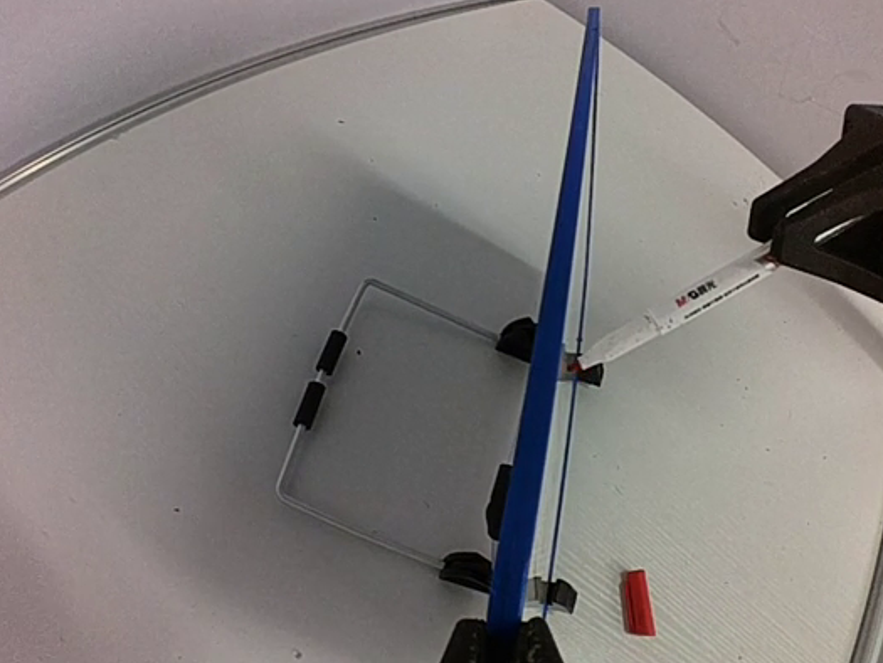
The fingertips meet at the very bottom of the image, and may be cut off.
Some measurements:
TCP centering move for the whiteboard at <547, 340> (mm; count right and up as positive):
(+8, +37)
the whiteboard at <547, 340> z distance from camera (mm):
118
